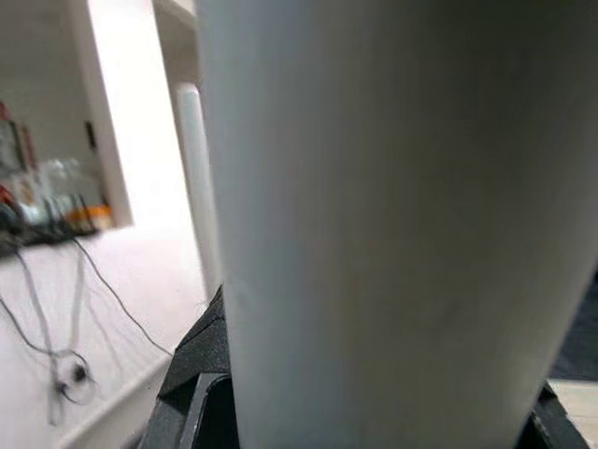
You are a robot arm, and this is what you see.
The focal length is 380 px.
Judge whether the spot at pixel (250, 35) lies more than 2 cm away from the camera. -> Yes
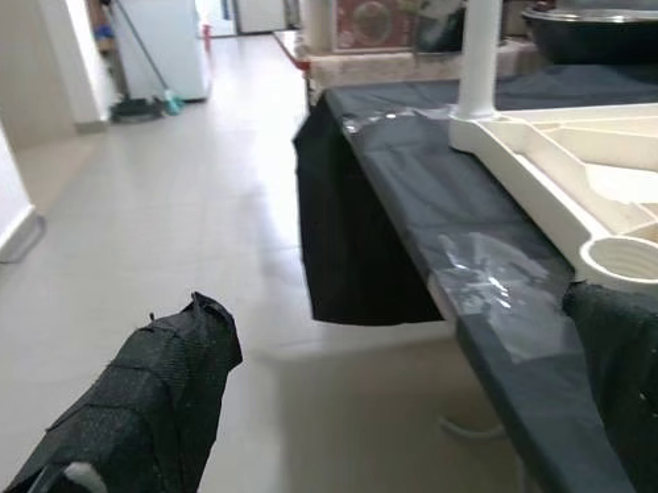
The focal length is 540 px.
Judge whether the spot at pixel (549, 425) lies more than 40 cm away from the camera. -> No
